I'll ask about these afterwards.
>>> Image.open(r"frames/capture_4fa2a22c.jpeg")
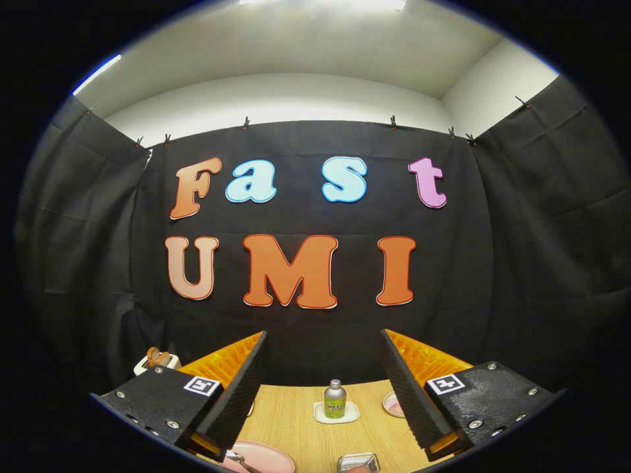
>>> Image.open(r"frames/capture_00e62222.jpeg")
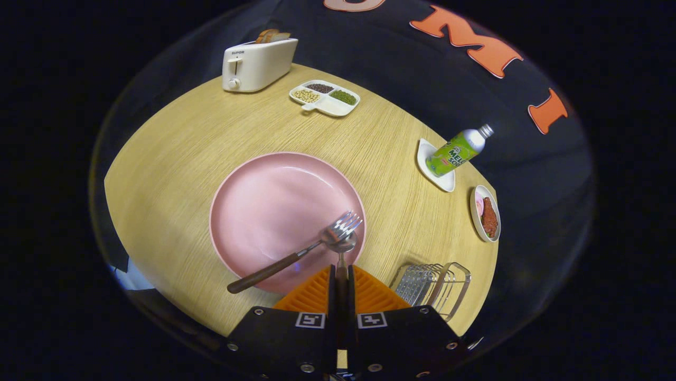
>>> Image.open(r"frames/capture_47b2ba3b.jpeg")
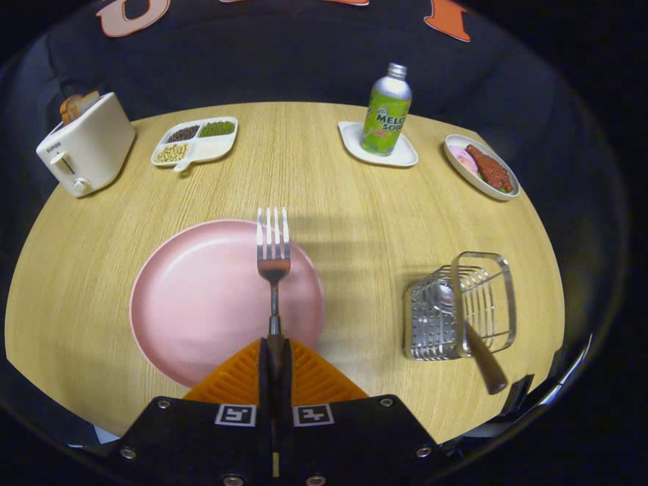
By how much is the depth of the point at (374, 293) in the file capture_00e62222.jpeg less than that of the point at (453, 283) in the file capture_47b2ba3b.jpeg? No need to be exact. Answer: 69 millimeters.
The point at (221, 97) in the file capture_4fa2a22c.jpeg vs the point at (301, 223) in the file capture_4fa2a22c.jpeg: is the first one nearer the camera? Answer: No.
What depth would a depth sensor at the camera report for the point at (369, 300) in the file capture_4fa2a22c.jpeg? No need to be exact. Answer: Approximately 721 millimeters.
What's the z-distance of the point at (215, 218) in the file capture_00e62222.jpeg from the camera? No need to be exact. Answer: Approximately 167 millimeters.
